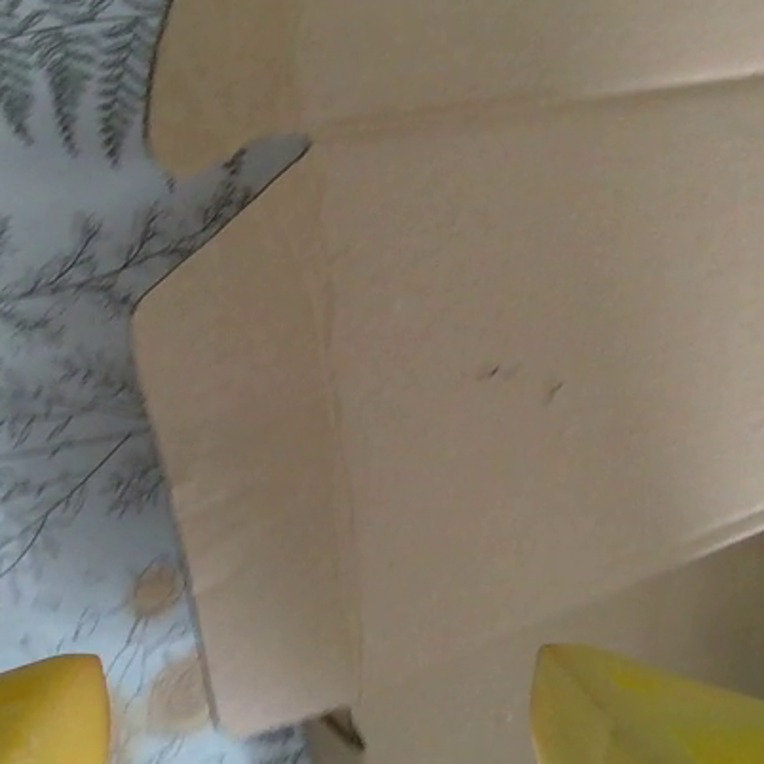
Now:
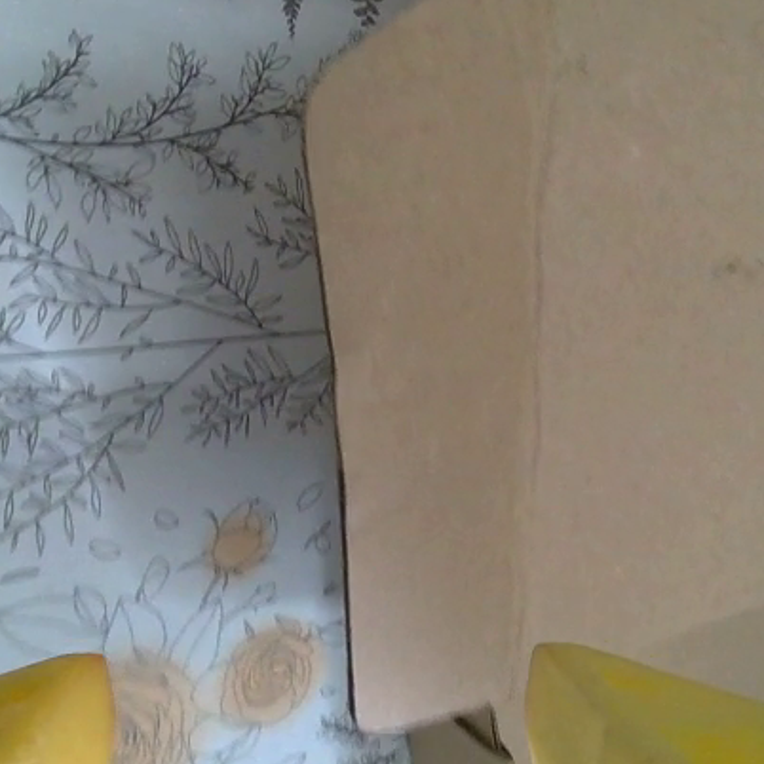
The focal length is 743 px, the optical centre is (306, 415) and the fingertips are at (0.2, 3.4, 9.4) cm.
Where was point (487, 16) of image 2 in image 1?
[270, 240]
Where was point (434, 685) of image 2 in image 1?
[287, 695]
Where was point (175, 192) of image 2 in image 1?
[85, 325]
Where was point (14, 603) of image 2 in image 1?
out of view
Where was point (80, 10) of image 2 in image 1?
[1, 198]
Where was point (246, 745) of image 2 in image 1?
[172, 751]
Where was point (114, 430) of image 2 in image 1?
[48, 511]
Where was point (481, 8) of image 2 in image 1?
[258, 234]
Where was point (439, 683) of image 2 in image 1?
[292, 693]
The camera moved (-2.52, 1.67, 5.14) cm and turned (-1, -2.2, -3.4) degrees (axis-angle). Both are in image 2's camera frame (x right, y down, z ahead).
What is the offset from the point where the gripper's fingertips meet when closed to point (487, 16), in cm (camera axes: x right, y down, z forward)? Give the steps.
In image 1: (270, 240)
Lens distortion: small
Without the rotation = (270, 240) rotated by (1, 2.2, 3.4) degrees = (309, 225)
Disparity in y = 225 − 16 = 209 px
Pixels from centre = 225 − 415 = -190 px
Depth = (focal length × move down − pixels from centre × move ahead) ÷ disparity = (743 × 1.67 − (-190) × 5.14) ÷ 209 = (1240.81 − (-976.6)) ÷ 209 = 2217.41 ÷ 209 = 10.6 cm
Right of the camera = (x − centre x) × depth ÷ focal length = (487 − 306) × 10.6 ÷ 743 = 2.6 cm
Down from the camera = (y − centre y) × depth ÷ focal length = (16 − 415) × 10.6 ÷ 743 = -5.7 cm
From the fingertips = (right, down, depth) − fingertips = (2.6, -5.7, 10.6) − (0.2, 3.4, 9.4) = (2.4, -9.1, 1.2) cm
Is that point where the fingertips would close? no
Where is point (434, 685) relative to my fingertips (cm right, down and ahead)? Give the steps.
In image 1: (287, 695)
Lens distortion: small
Without the rotation = (287, 695) rotated by (1, 2.2, 3.4) degrees = (299, 679)
Disparity in x = 299 − 434 = -135 px
Pixels from centre = 299 − 306 = -7 px
Depth = (focal length × move right − pixels from centre × move ahead) ÷ disparity = (743 × (-2.52) − (-7) × 5.14) ÷ (-135) = (-1872.36 − (-35.98)) ÷ (-135) = -1836.38 ÷ (-135) = 13.6 cm
Right of the camera = (x − centre x) × depth ÷ focal length = (434 − 306) × 13.6 ÷ 743 = 2.3 cm
Down from the camera = (y − centre y) × depth ÷ focal length = (685 − 415) × 13.6 ÷ 743 = 4.9 cm
From the fingertips = (right, down, depth) − fingertips = (2.3, 4.9, 13.6) − (0.2, 3.4, 9.4) = (2.1, 1.5, 4.2) cm
Is that point where the fingertips would close? no
